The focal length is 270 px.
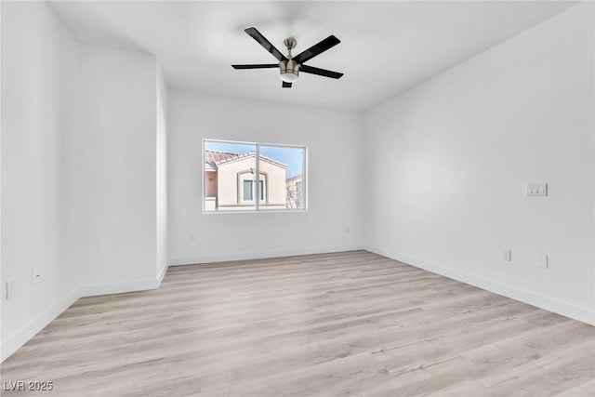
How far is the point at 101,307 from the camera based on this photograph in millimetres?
2580

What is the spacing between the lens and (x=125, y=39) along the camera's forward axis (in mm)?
2779

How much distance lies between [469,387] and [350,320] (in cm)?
95

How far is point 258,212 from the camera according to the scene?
15.3ft

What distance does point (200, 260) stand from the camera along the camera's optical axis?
4.27 metres

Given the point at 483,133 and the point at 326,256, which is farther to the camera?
the point at 326,256

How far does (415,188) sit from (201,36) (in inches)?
135

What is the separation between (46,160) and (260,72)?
8.17 ft

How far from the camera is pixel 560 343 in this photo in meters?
1.92

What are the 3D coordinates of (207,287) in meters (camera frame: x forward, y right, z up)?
(3.14, -1.04, -1.04)

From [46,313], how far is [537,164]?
454 cm

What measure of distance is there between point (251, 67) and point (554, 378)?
3316 mm

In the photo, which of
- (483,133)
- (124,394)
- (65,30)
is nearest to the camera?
(124,394)

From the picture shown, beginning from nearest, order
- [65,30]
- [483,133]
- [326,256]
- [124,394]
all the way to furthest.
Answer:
[124,394]
[65,30]
[483,133]
[326,256]

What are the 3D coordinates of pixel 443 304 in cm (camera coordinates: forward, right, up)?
(263, 142, -103)

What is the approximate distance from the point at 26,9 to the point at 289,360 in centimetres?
315

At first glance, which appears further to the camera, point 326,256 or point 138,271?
point 326,256

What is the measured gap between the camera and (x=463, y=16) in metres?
2.45

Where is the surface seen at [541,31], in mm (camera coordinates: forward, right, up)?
(2541, 2289, 1570)

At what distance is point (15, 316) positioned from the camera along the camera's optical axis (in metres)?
1.88

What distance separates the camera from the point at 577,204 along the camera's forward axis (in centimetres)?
230

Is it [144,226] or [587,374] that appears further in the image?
[144,226]

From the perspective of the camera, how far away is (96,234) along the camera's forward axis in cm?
289
